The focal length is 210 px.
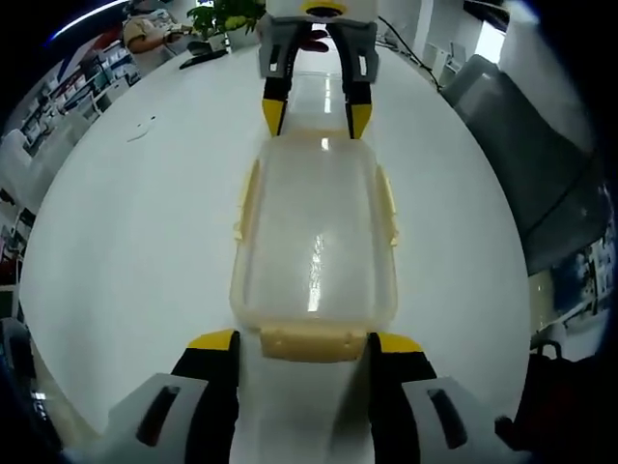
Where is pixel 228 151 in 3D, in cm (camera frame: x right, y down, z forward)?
(-8.1, -9.3, 19.0)

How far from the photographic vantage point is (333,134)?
19.9 centimetres

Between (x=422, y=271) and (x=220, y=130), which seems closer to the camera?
(x=422, y=271)

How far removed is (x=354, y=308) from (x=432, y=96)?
17.49 inches

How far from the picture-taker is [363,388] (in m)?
0.106

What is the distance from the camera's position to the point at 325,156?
0.184 m

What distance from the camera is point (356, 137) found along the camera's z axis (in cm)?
17.7

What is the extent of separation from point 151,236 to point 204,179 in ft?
0.248

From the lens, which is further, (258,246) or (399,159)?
(399,159)

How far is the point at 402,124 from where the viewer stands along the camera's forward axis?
0.218 m

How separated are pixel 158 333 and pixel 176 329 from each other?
20mm

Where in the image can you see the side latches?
(244, 203)

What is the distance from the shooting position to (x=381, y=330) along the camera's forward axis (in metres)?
0.122

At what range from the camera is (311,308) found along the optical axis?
129 mm

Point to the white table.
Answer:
(126, 241)

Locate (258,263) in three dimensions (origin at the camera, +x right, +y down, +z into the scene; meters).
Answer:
(-0.033, 0.017, 0.142)

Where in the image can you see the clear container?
(314, 232)

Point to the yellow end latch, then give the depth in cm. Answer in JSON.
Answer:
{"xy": [307, 340], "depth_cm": 10.6}

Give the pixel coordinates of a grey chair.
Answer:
(541, 164)

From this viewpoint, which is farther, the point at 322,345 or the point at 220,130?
the point at 220,130

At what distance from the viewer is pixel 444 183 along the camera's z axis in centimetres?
17.7

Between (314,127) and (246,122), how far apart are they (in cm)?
8.4
